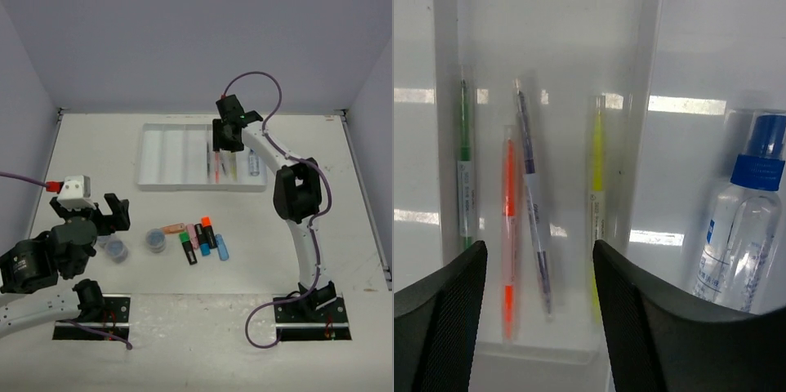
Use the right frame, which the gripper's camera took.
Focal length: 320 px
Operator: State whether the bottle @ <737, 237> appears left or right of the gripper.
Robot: right
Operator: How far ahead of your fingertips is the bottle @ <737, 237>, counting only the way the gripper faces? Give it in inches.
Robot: 0.6
